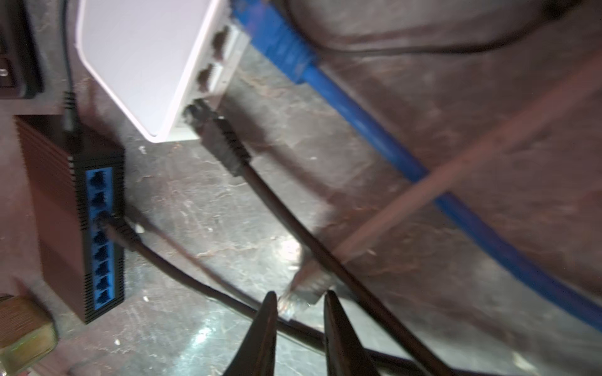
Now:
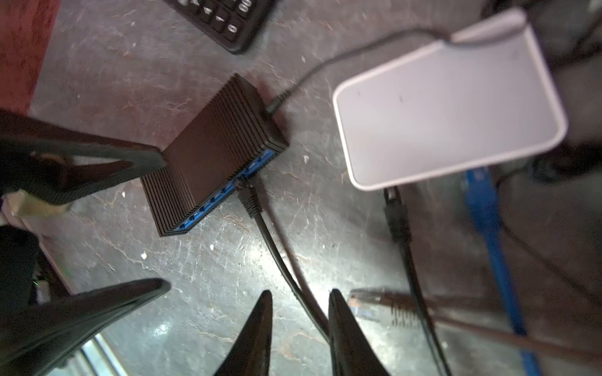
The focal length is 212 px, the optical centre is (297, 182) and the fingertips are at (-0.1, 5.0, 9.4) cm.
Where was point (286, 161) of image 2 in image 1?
[133, 166]
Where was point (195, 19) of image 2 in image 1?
out of view
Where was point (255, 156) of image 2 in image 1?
[75, 187]
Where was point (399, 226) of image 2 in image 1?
[226, 151]
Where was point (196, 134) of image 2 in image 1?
[40, 204]
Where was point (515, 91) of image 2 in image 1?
out of view
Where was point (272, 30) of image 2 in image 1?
[42, 41]
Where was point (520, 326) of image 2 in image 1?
[415, 168]
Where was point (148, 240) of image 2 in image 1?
[110, 326]
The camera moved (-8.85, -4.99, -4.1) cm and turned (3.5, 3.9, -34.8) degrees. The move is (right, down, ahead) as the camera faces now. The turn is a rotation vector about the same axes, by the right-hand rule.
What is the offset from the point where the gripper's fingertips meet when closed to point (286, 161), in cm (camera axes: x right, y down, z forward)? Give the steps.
Same point in image 1: (133, 166)
Lens distortion: small
Without the rotation = (133, 166) rotated by (-3.5, -3.9, 34.8) degrees = (149, 80)
Parallax in x = 149 - 286 = -137 px
Pixels from centre = 149 - 297 = -148 px
Depth = (focal length * move right - pixels from centre * move ahead) / parallax = (212 * (-8.85) - (-148) * (-4.1)) / (-137) = (-1876.2 - 606.8) / (-137) = -2483 / (-137) = 18.1 cm
Right of the camera = (x - centre x) * depth / focal length = (286 - 297) * 18.1 / 212 = -0.9 cm
Down from the camera = (y - centre y) * depth / focal length = (161 - 182) * 18.1 / 212 = -1.8 cm
From the fingertips = (right, down, depth) - fingertips = (-0.9, -1.8, 18.1) - (-0.1, 5.0, 9.4) = (-0.8, -6.8, 8.7) cm
Between the fingers? no
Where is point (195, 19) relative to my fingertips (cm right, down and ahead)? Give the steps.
Same point in image 1: out of view, so can't triangulate
Depth by eye ~ 20.5 cm
Right of the camera ~ -9.9 cm
Down from the camera ~ -14.9 cm
From the fingertips = (right, down, depth) - fingertips = (-9.9, -14.9, 20.5) - (-0.1, 5.0, 9.4) = (-9.8, -19.9, 11.1) cm
Between the fingers? no
